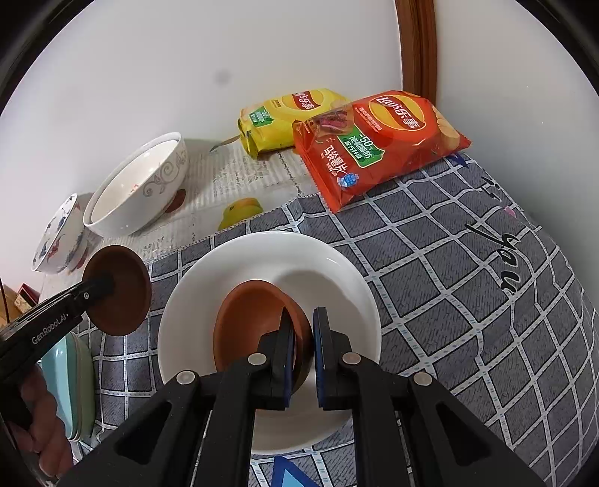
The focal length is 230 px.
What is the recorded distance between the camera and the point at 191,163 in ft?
1.119

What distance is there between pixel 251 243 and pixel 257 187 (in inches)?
5.54

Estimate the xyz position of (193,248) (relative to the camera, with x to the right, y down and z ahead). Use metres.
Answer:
(-0.115, -0.007, 0.219)

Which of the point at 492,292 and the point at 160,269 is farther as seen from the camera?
the point at 160,269

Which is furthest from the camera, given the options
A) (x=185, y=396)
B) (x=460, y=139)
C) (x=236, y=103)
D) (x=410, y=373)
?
(x=236, y=103)

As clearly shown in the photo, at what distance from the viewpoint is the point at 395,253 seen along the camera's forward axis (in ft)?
0.577

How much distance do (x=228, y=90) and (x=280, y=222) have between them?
0.282 meters

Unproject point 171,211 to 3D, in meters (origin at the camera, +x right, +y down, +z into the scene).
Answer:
(-0.183, -0.061, 0.275)

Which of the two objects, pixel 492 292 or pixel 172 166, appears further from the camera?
pixel 172 166

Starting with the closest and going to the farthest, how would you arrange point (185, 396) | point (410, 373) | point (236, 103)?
point (185, 396) → point (410, 373) → point (236, 103)

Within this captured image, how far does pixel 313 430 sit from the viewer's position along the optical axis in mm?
80

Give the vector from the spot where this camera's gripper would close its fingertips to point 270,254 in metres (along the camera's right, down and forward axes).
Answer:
(-0.022, -0.037, 0.014)

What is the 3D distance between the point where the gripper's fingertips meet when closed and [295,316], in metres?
0.027

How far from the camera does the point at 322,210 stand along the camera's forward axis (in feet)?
0.711

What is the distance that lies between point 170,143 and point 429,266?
386mm

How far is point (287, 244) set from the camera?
0.138m

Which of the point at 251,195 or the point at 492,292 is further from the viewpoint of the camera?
the point at 251,195

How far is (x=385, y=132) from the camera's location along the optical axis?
0.195 m

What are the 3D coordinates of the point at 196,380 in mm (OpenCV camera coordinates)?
(-36, 42, 63)

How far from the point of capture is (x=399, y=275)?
6.44 inches

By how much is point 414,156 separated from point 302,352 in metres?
0.205

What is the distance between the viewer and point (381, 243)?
186mm

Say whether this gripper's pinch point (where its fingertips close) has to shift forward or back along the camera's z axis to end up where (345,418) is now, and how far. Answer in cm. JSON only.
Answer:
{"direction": "back", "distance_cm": 5.1}

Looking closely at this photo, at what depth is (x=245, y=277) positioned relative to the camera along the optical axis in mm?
148

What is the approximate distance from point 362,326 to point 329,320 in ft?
0.098

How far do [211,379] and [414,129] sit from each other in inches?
10.20

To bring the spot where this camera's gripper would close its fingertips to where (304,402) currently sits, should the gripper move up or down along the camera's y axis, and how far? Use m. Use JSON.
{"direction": "down", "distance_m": 0.043}
